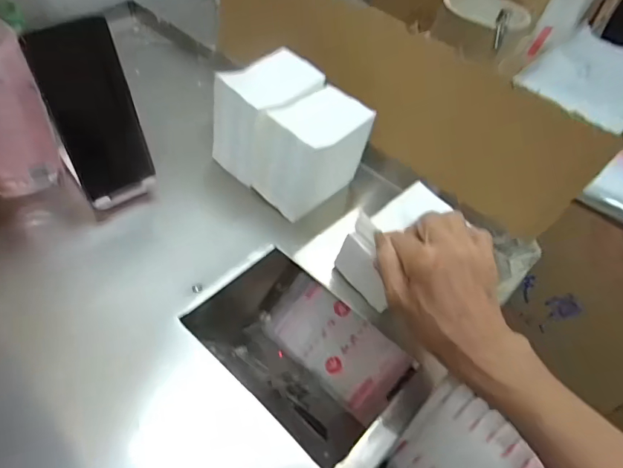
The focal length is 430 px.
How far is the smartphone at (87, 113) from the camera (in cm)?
41.4
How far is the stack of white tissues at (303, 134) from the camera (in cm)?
48.0
